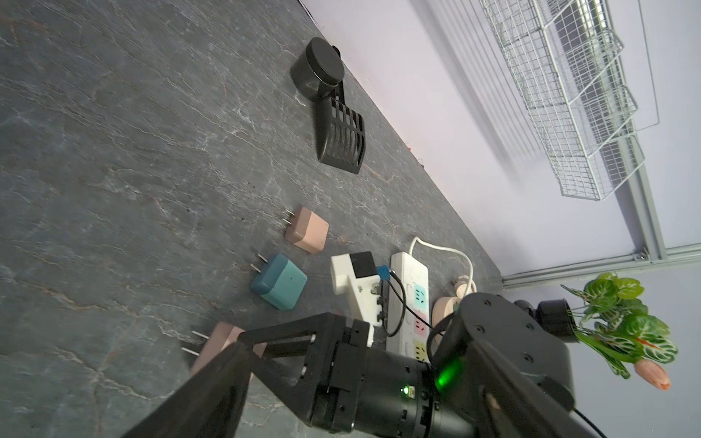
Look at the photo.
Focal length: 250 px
Input: Is the power strip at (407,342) past the 0.2 meters mark from the gripper's fingertips when measured in a straight line? Write 1 for yes and 0 for no.
Output: 1
Input: Moving the power strip toward the teal plug: is that a move to the left or to the right in this view?
Output: left
Input: Hey, if I nudge the gripper 0.05 meters forward, are the fingertips going to end up short of the teal plug? Write 1 for yes and 0 for no.
Output: 1
